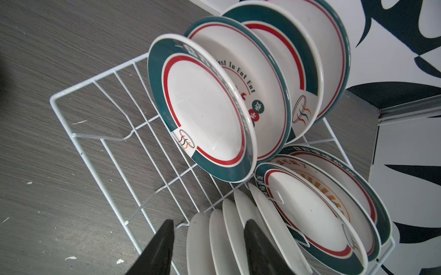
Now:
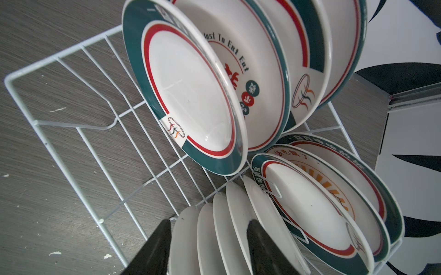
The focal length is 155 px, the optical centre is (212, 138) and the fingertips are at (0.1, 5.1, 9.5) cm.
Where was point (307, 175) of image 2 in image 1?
[307, 182]
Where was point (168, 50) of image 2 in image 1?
[188, 75]
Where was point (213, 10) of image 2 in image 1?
[224, 43]
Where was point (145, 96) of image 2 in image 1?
[159, 110]
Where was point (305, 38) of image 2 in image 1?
[301, 66]
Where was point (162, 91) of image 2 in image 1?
[176, 106]
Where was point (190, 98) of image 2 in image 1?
[200, 112]
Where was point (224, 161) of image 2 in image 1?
[236, 169]
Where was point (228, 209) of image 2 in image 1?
[238, 214]
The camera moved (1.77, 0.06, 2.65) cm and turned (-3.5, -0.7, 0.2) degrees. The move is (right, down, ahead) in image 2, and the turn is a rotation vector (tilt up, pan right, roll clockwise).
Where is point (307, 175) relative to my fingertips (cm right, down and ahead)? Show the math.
Match in image 1: (307, 182)
Lens distortion: small
Without the rotation = (307, 182) rotated by (3.5, 0.7, -0.2) degrees = (308, 172)
Shift in y = 172 - 175 = -3 px, too small to triangulate
Estimated depth ≈ 17.9 cm
Right of the camera ≈ 11.1 cm
Down from the camera ≈ 4.0 cm
Offset = (right, down, depth) - fingertips = (11.1, 4.0, 17.9) - (0.1, 5.1, 9.5) = (11.0, -1.1, 8.4) cm
Would closing now pinch that exact spot? no
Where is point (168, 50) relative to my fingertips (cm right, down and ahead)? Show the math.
Match in image 1: (188, 75)
Lens distortion: small
Without the rotation = (188, 75) rotated by (3.5, 0.7, -0.2) degrees = (189, 64)
Shift in x = 189 - 168 = 21 px
Pixels from centre = 189 - 212 = -23 px
Depth = (focal length · move right - pixels from centre · move ahead) / shift = (155 · 1.77 - (-23) · 2.65) / 21 = (274.35 - (-60.95)) / 21 = 335.3 / 21 = 16.0 cm
Right of the camera ≈ -4.6 cm
Down from the camera ≈ -8.6 cm
Offset = (right, down, depth) - fingertips = (-4.6, -8.6, 16.0) - (0.1, 5.1, 9.5) = (-4.7, -13.7, 6.5) cm
Would closing now pinch that exact spot? no
